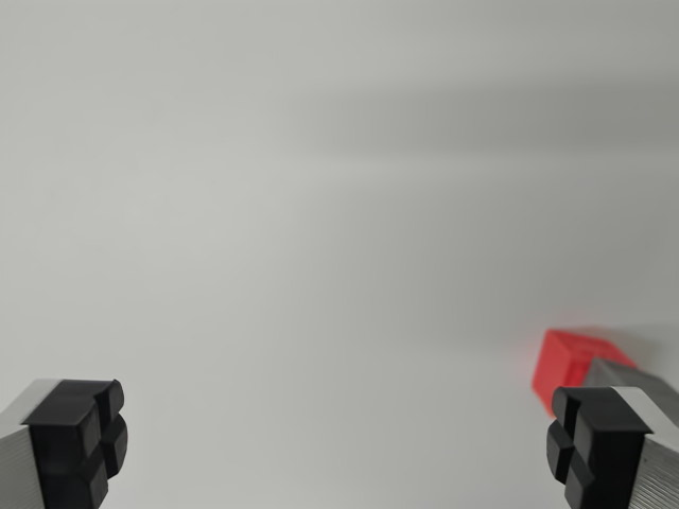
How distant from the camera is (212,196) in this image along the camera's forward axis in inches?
17.60

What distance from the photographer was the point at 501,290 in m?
0.454

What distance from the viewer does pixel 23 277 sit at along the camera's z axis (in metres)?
0.468

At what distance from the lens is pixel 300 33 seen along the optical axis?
1.371 ft

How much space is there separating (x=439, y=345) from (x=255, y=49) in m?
0.287

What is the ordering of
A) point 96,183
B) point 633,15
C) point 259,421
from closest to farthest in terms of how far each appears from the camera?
1. point 633,15
2. point 96,183
3. point 259,421

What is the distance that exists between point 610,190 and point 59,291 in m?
0.469

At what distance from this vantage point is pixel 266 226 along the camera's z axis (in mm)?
450

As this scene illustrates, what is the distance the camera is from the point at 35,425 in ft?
0.294

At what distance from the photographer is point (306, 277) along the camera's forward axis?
45.8 centimetres

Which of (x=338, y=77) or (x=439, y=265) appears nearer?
(x=338, y=77)

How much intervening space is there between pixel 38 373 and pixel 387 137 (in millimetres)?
373

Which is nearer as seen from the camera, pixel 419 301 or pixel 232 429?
pixel 419 301

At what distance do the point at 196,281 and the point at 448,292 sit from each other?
0.215 meters

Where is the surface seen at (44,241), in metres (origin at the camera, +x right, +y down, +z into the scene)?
(-0.258, -0.013, 0.461)

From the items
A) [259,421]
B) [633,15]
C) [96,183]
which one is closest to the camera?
[633,15]

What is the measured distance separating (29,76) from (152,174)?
12.1 centimetres

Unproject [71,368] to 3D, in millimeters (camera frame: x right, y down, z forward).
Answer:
(-247, 100, 484)

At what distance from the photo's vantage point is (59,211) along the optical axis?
1.492 ft

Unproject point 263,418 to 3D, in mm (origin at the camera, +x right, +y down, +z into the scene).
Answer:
(-76, 146, 487)

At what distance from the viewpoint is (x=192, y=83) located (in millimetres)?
429
